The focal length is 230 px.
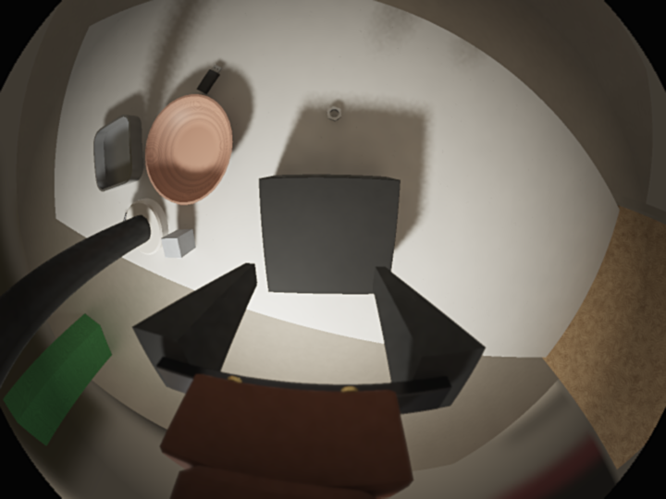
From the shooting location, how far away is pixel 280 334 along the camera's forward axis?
4.472 ft

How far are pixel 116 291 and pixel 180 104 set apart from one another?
2.033 meters

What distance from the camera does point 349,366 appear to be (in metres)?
1.475

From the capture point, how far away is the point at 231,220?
0.950 feet

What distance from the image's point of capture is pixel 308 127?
24.9 centimetres

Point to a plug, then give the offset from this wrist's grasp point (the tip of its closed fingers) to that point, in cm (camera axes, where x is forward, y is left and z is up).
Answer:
(209, 79), offset (6.6, 14.9, 23.7)

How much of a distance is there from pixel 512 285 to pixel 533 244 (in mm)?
85

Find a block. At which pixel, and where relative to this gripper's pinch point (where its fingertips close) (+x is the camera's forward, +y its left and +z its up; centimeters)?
[178, 243], offset (11.5, 19.4, 2.5)

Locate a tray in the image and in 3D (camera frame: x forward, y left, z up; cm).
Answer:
(117, 152), at (23.9, 36.2, 16.3)

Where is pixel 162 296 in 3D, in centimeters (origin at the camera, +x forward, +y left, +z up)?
(128.2, 120.5, -33.0)

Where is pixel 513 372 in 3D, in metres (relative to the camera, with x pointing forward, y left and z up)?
(1.671, -1.953, -1.333)

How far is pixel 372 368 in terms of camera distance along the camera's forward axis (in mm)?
1487

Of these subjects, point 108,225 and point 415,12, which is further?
point 415,12

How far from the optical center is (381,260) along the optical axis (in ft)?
0.790

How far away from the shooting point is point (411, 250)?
0.306 m

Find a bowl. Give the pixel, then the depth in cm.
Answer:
[189,149], 24.8 cm

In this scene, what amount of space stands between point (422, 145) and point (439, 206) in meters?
0.085

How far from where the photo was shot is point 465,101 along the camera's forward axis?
8.97 inches

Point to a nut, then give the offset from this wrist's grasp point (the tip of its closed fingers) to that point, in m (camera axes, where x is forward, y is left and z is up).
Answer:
[334,109], offset (0.092, -0.014, 0.182)

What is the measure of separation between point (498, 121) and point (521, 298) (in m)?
0.335

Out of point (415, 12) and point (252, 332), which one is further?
point (252, 332)

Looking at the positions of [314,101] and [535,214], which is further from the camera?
[535,214]

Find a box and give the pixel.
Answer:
[326, 231]
